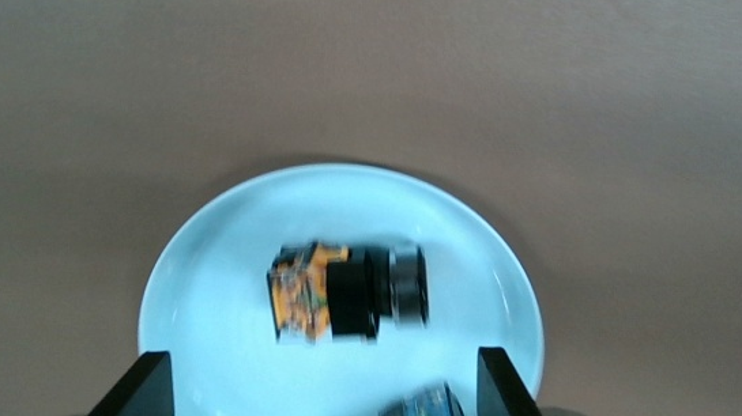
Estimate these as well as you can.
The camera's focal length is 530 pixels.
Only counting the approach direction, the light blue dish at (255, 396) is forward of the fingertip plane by 10 cm.
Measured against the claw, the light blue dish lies left.
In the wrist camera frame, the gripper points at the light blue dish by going down.
